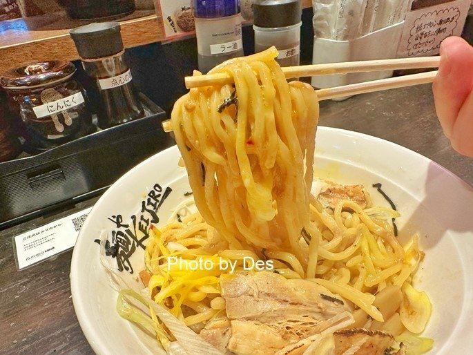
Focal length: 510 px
Input: Which has the larger depth value, the bottle with black cap @ 108,72 or the napkin holder @ 355,53?
Output: The napkin holder is the farther one.
Input: Where along the depth axis is the wooden chopsticks @ 340,69, counting from the camera?
Output: The camera is 34.7 centimeters from the wooden chopsticks @ 340,69.
Input: How far is the white business card @ 48,239 from me, looking through this camera?
Output: I'd say 45.0 centimeters.
Input: I'm wondering how far the white business card @ 48,239 is from the napkin holder @ 355,53.
Output: Best guess: 38.2 centimeters.
Input: How far away does the spot at pixel 260,7 sit from the point where this was shot?
Output: The spot at pixel 260,7 sits about 49.4 centimeters away.
Input: Quick one: depth of the spot at pixel 204,203?
Output: Roughly 37.0 centimeters from the viewpoint.
Input: Give the depth of the spot at pixel 467,270 relative to the camera.
Output: I'd say 34.3 centimeters.
Input: camera to the spot at pixel 431,37 distance pls
Output: It's roughly 66.4 centimeters from the lens.
